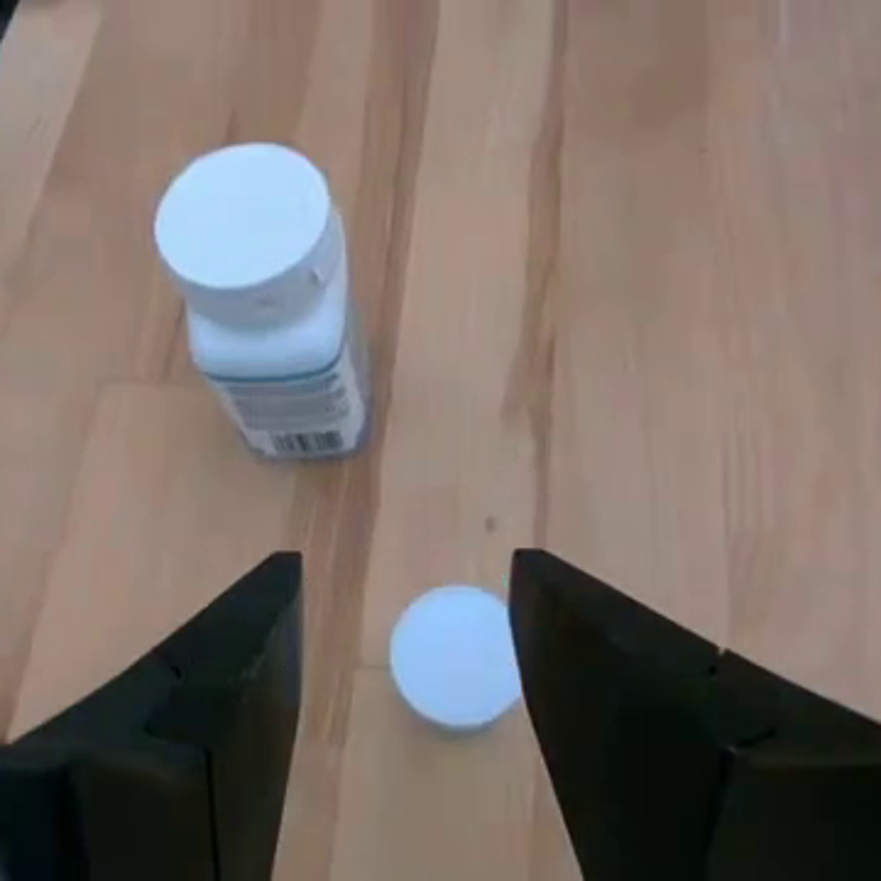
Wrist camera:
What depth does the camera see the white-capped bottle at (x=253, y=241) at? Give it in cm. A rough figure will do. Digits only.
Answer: 17
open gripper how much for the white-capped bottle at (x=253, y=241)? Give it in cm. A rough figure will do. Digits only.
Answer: 4
